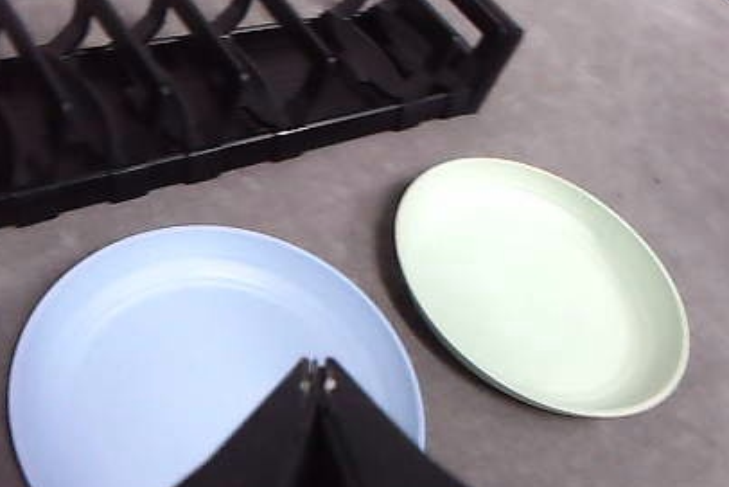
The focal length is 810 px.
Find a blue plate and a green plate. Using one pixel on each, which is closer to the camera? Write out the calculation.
Blue plate: pixel (200, 385), depth ≈ 41.5 cm
Green plate: pixel (541, 281), depth ≈ 54.1 cm
Compare the depths: 41.5 < 54.1
Answer: blue plate
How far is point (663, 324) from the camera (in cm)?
54.3
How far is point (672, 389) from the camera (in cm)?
51.5
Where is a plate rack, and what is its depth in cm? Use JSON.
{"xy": [200, 79], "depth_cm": 52.7}
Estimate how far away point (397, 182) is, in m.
0.56
